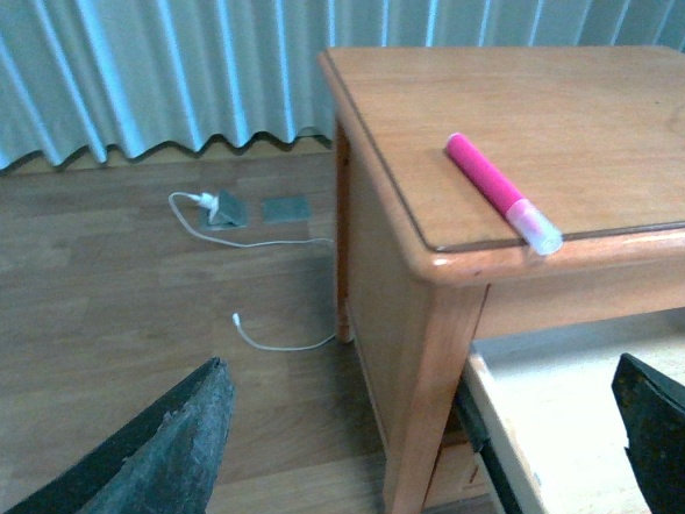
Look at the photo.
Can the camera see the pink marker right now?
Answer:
yes
